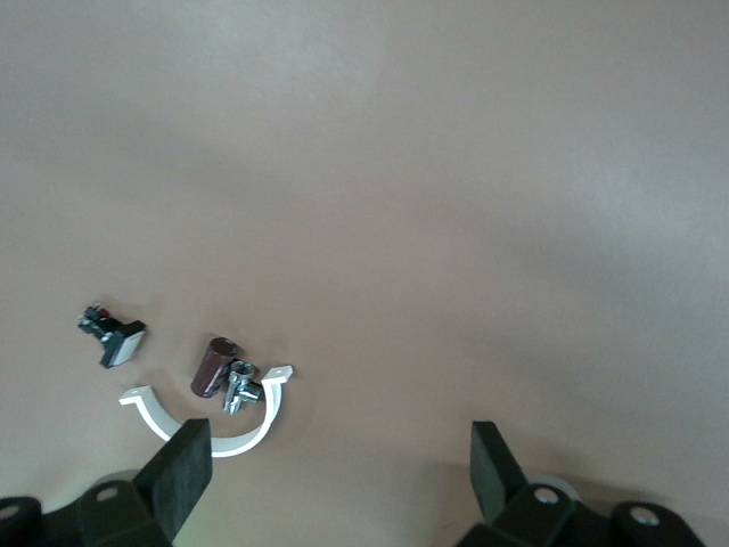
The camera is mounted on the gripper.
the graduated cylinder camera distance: Not in this picture
